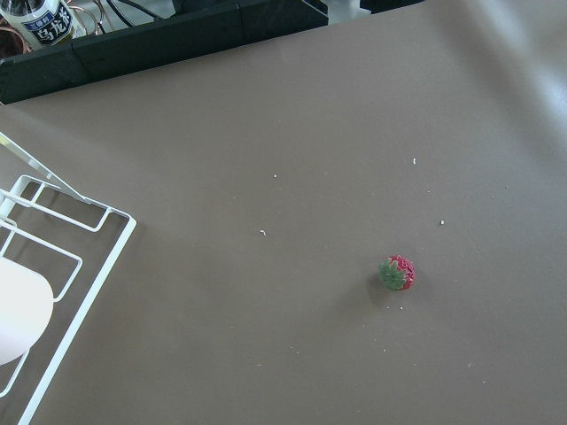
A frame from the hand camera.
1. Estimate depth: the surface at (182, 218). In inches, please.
16.4
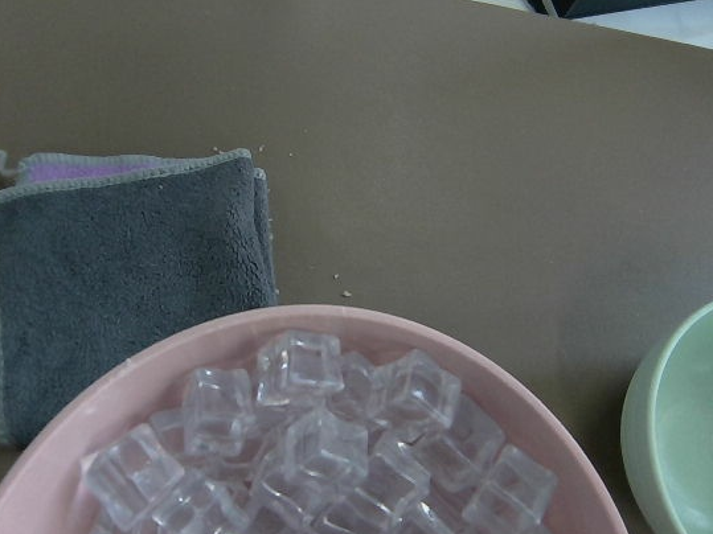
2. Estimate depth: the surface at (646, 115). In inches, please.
14.4
